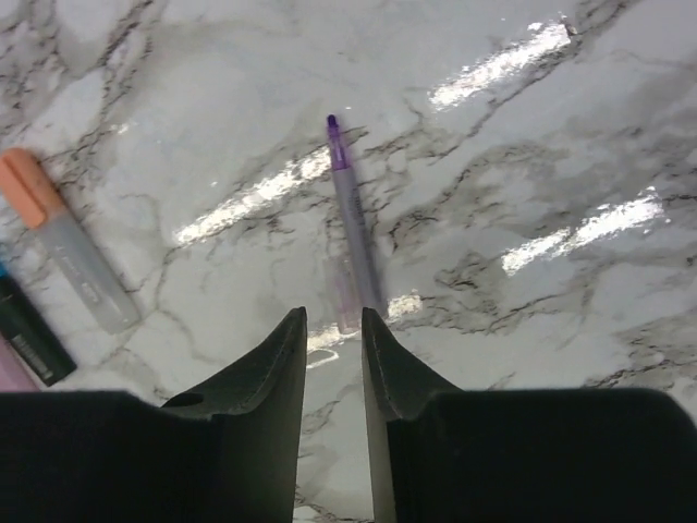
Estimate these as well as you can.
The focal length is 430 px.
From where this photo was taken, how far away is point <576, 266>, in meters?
approx. 0.198 m
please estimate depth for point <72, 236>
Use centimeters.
approx. 24.1 cm
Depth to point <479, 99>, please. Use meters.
approx. 0.189 m
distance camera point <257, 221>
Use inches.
approx. 8.9 in
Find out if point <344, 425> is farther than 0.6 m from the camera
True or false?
false
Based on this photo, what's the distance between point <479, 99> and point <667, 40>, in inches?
approx. 2.9 in
